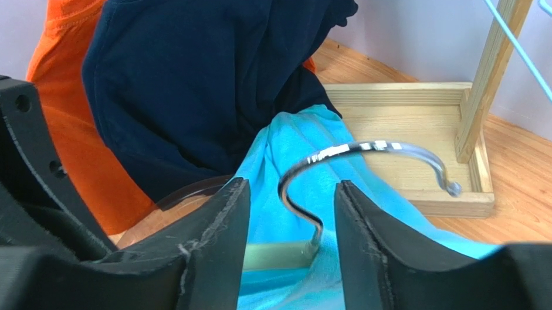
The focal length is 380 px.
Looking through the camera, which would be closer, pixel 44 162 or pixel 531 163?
pixel 44 162

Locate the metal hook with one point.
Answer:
(369,149)

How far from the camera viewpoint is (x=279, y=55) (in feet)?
1.769

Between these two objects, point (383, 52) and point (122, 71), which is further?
point (383, 52)

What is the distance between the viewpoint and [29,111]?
0.170m

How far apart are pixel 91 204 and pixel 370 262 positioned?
0.470 m

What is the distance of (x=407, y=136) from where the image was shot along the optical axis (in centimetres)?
66.5

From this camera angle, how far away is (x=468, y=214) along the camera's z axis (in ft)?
1.815

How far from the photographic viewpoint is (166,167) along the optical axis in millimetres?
447

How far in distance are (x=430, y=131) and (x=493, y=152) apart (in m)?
0.108

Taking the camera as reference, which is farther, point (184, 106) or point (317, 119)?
point (317, 119)

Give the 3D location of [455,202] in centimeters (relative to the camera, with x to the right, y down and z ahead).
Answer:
(26.0, 6.9, 53.6)

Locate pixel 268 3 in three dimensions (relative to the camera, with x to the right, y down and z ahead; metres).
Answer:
(-0.008, -0.188, 0.463)

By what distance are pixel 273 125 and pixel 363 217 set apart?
481 mm

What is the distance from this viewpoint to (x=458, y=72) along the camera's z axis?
25.84 inches

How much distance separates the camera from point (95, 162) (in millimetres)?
430

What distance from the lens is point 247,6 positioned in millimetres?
431

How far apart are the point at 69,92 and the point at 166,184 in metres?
0.170
